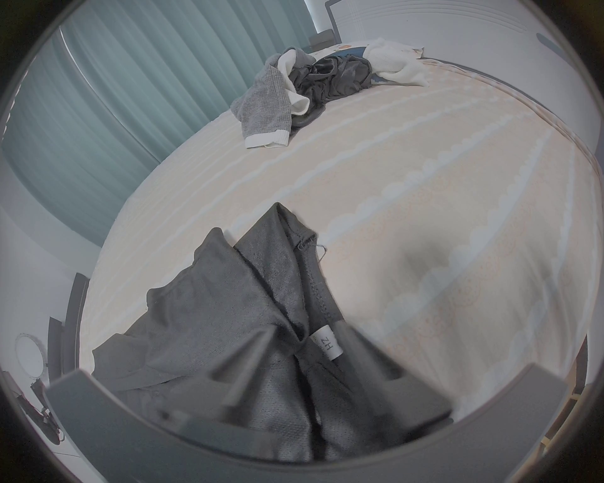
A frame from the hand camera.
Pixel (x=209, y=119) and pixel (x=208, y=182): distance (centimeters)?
~130.8 cm
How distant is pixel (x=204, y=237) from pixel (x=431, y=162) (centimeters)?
~27.0 cm
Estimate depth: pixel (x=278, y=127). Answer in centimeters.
~22.3 cm
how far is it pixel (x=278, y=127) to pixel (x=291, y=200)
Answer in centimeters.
~15.2 cm
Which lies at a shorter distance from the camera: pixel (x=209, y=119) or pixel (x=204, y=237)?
pixel (x=204, y=237)
